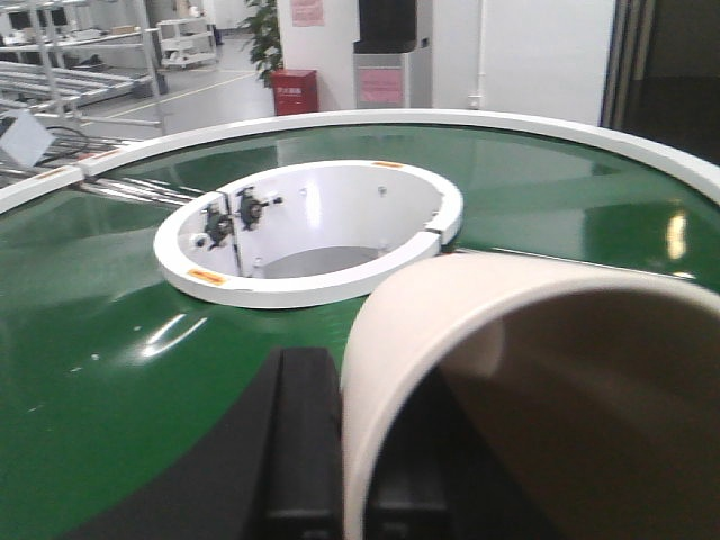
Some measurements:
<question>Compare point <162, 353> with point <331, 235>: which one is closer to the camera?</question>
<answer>point <162, 353></answer>
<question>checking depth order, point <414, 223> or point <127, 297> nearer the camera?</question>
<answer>point <127, 297></answer>
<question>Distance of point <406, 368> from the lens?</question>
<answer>about 9 cm</answer>
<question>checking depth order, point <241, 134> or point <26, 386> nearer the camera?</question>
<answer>point <26, 386></answer>
